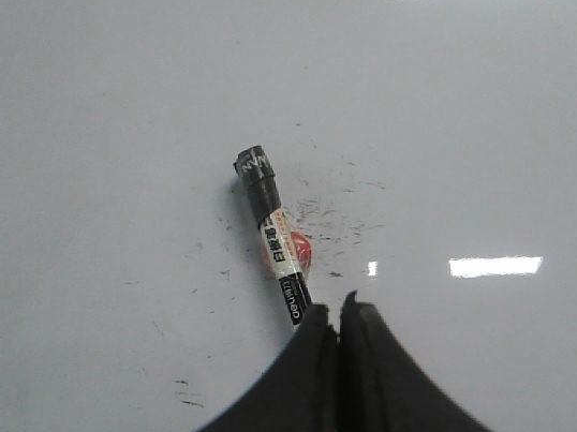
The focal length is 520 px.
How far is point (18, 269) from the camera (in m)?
0.324
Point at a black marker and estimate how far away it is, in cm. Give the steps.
Location: (253, 167)
Endpoints: (263, 239), (290, 229)
Apparent size = √((290 - 263)² + (239 - 229)²) = 29 px
True size ≈ 1.7 cm
Distance = focal length × true size / apparent size = 520 × 1.7 / 29 = 30.5 cm
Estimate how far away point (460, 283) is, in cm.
32.7
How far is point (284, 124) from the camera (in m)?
0.342
